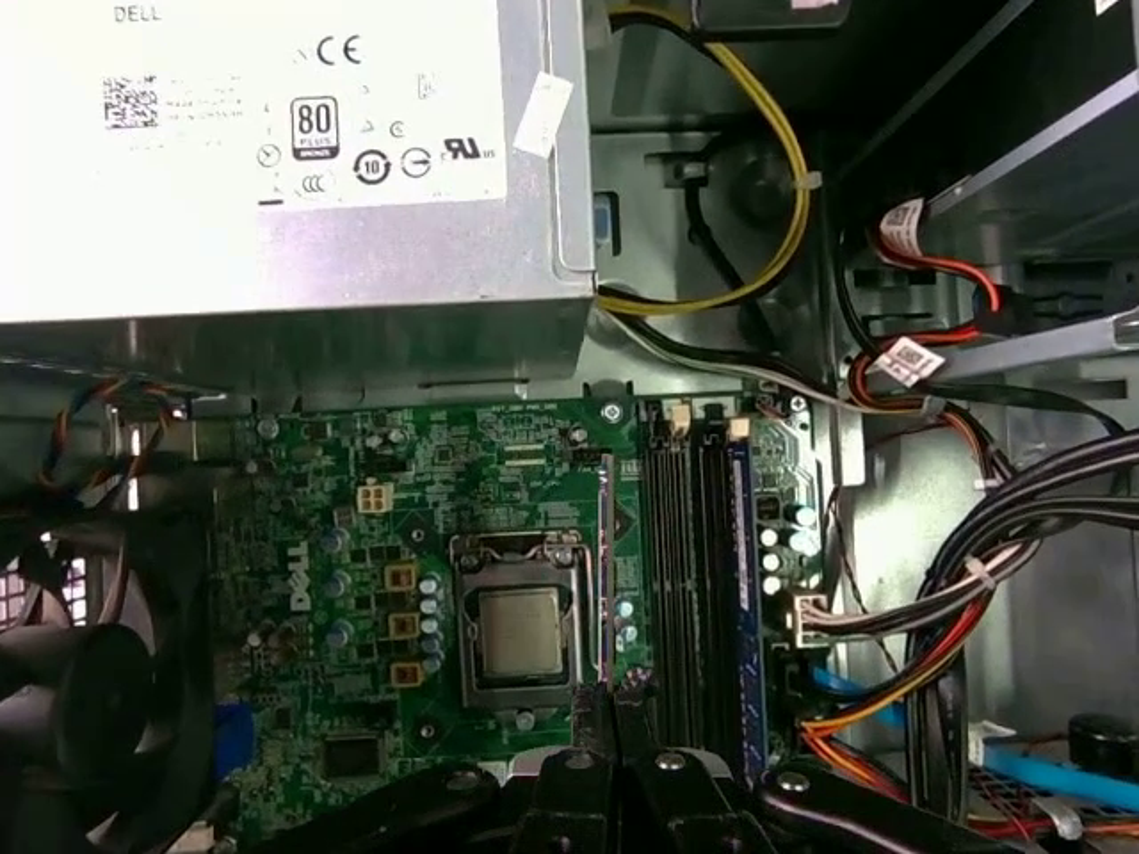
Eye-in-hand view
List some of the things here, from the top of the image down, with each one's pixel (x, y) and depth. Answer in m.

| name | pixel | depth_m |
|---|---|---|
| silver CPU processor | [298, 196] | 0.131 |
| red cable | [960, 267] | 0.204 |
| black cable | [753, 319] | 0.284 |
| black cable | [645, 330] | 0.262 |
| black cable | [1095, 458] | 0.207 |
| black cable | [1122, 513] | 0.196 |
| green motherboard | [397, 593] | 0.270 |
| silver CPU processor | [524, 600] | 0.265 |
| black cable | [944, 607] | 0.222 |
| black cable | [935, 712] | 0.224 |
| black cooling fan | [105, 725] | 0.169 |
| blue cable | [1033, 773] | 0.237 |
| red cable | [1009, 829] | 0.220 |

